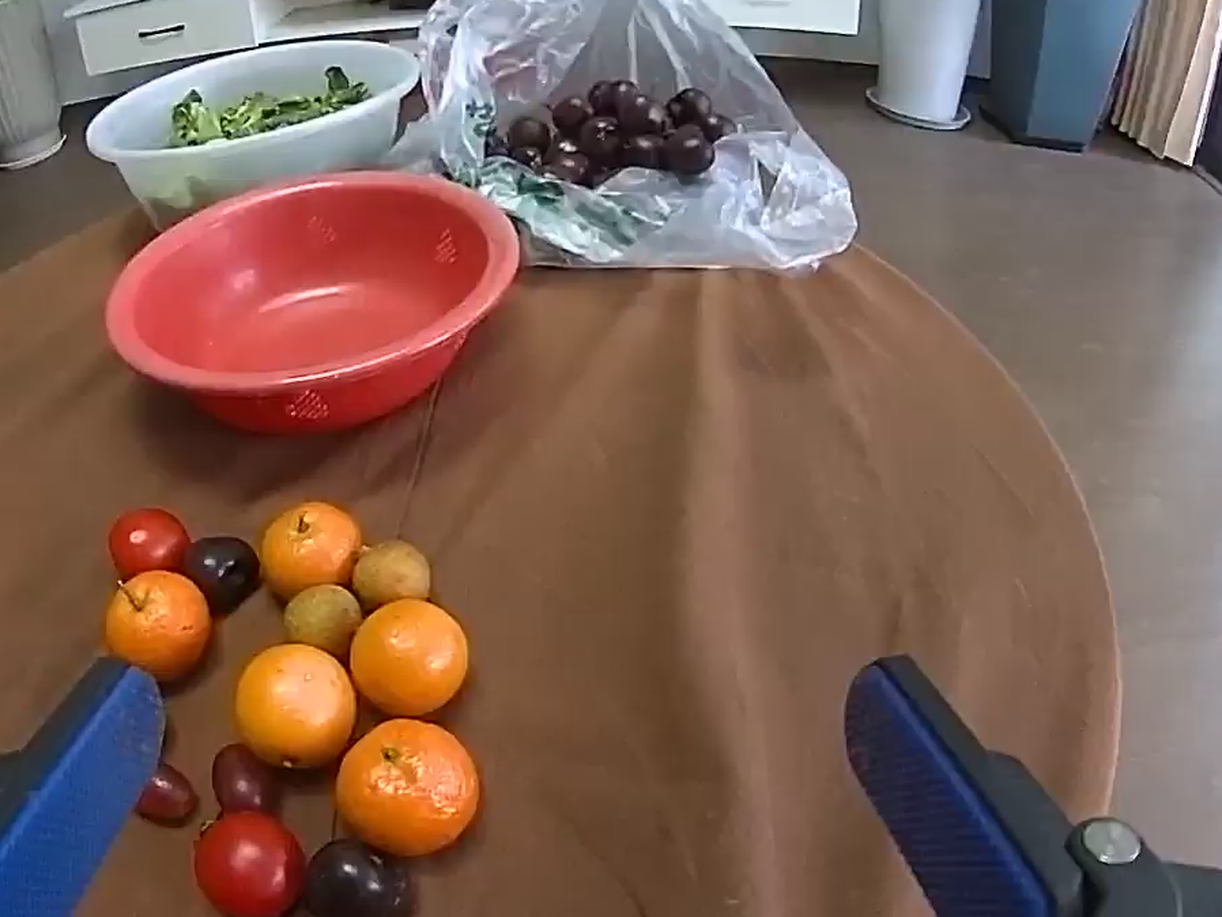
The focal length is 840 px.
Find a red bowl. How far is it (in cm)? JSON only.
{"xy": [320, 301], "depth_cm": 41.7}
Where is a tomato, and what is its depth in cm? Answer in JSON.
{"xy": [252, 865], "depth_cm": 17.5}
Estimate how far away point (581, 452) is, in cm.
32.4
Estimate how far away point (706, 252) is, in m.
0.394
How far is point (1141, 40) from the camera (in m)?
1.820
